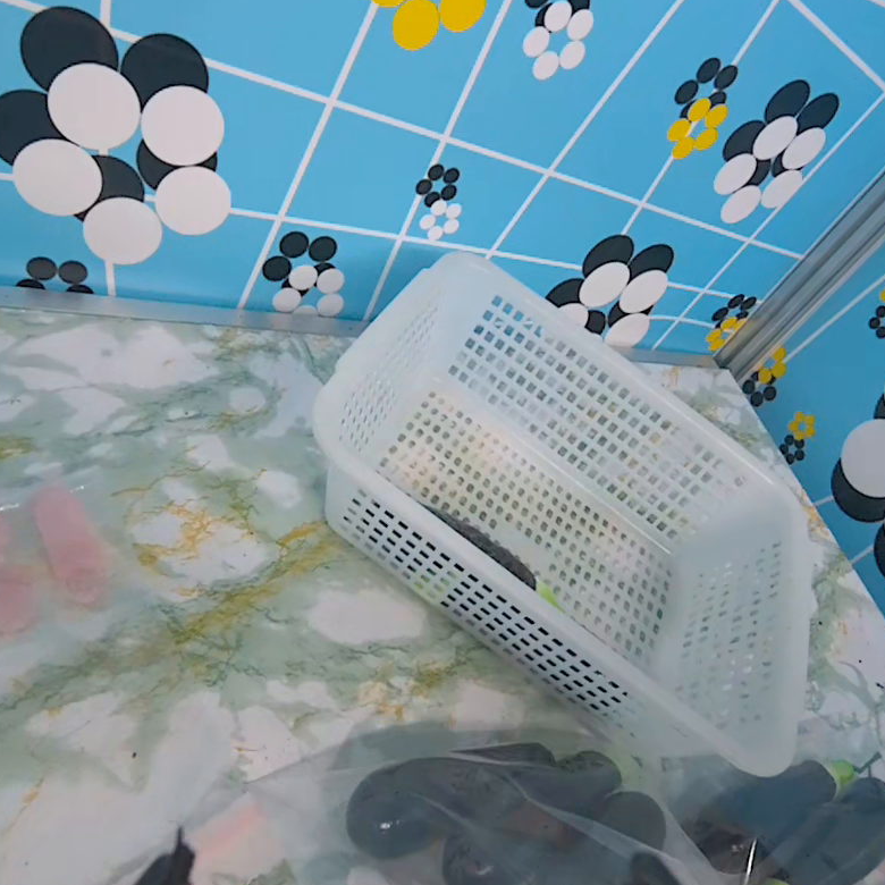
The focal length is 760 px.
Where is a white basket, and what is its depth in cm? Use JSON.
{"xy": [482, 414], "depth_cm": 66.8}
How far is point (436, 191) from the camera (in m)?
0.632
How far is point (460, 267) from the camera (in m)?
0.600
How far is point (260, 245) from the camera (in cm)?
61.9
